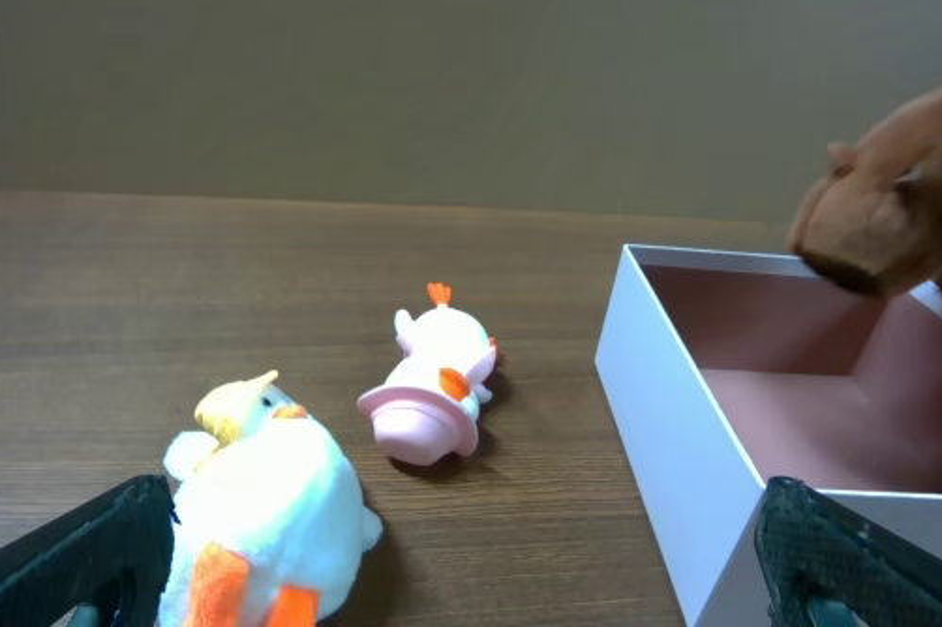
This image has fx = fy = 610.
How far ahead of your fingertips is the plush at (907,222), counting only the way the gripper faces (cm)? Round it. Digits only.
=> 16
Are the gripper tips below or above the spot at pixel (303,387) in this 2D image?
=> below
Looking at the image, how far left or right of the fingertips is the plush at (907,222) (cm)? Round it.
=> 18 right
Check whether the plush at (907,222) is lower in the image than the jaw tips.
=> no
